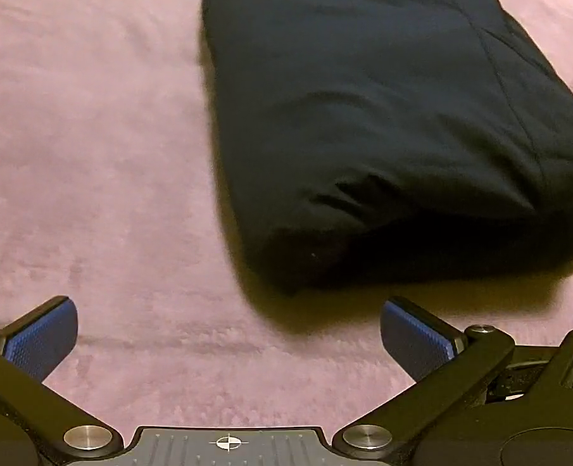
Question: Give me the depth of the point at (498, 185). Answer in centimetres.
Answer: That's 22.4 centimetres.

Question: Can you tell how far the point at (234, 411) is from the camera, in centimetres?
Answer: 24.2 centimetres or so.

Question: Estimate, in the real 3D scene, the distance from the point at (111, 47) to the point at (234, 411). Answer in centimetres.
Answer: ~37.0 centimetres

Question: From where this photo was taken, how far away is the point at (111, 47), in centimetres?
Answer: It's 42.8 centimetres away.

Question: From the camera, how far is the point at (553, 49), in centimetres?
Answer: About 49.2 centimetres from the camera.

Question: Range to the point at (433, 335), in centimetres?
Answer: Somewhere near 11.3 centimetres.

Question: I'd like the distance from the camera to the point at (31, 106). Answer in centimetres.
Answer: It's 36.7 centimetres away.

